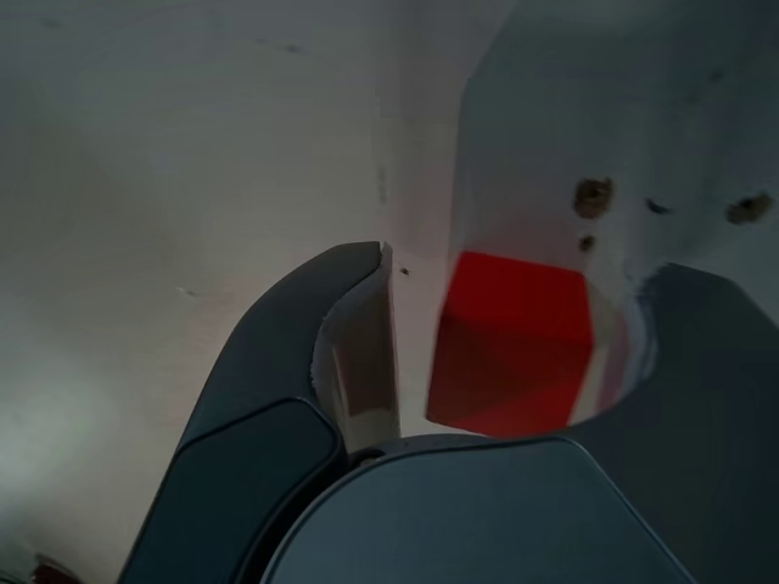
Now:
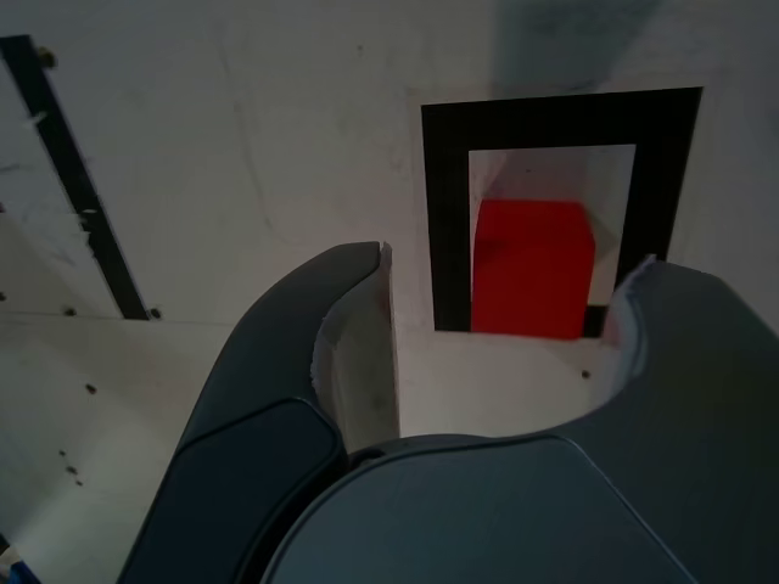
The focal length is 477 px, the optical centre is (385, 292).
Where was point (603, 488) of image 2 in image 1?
on the gripper
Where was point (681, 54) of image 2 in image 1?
out of view
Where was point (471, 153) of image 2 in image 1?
moved
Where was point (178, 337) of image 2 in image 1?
out of view
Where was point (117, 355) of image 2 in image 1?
out of view
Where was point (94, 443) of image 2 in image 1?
out of view
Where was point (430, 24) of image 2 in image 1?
out of view
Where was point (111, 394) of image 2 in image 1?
out of view
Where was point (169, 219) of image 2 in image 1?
out of view
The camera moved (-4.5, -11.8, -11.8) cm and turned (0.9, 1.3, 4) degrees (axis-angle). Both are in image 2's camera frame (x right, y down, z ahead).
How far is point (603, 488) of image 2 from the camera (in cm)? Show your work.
In image 1: it moves with the camera, so can't triangulate
Estimated depth ≈ 5.5 cm
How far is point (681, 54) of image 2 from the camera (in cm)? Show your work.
In image 1: out of view, so can't triangulate
Estimated depth ≈ 15.8 cm
